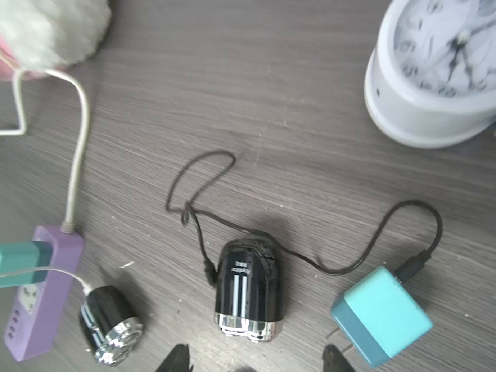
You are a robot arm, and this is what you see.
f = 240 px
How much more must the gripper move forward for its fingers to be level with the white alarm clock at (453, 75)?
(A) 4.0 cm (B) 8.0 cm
B
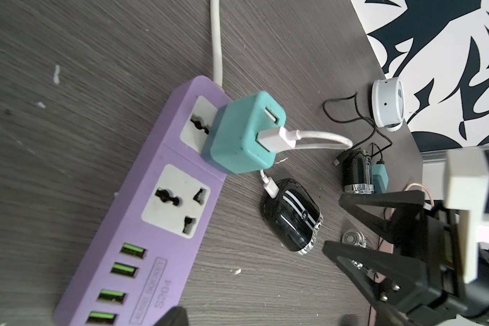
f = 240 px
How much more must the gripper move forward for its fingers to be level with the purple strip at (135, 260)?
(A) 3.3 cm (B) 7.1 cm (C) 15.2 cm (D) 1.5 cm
A
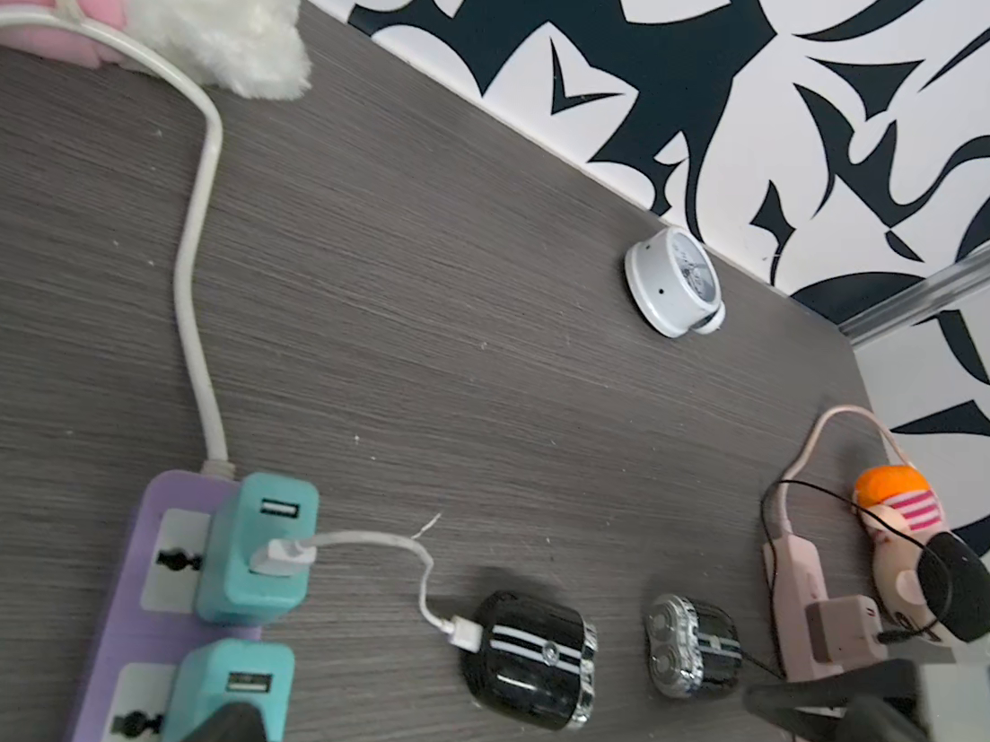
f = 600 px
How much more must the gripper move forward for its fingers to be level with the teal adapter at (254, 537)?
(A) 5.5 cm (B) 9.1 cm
B
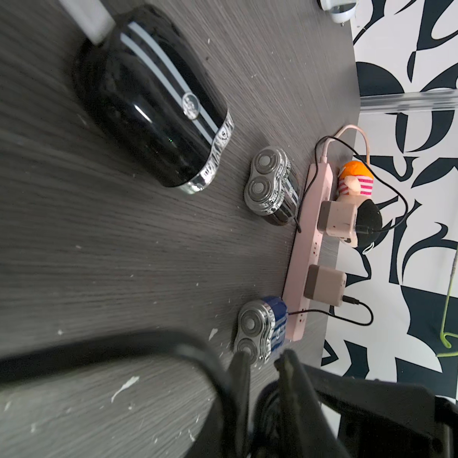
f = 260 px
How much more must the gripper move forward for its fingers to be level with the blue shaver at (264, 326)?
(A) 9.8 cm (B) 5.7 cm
A
